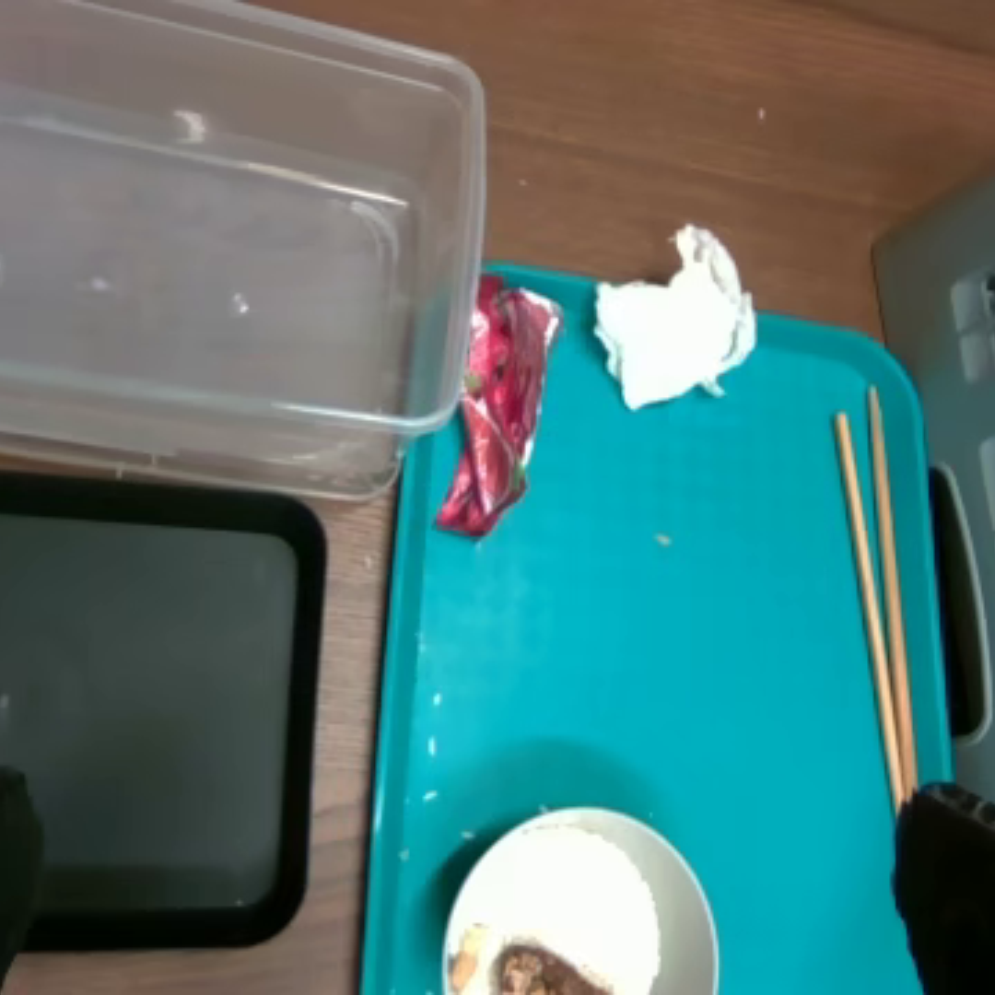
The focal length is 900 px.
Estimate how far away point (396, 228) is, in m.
0.487
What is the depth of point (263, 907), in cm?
38.4
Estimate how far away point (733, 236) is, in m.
0.551
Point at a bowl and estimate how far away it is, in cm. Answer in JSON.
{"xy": [576, 910], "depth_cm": 40.5}
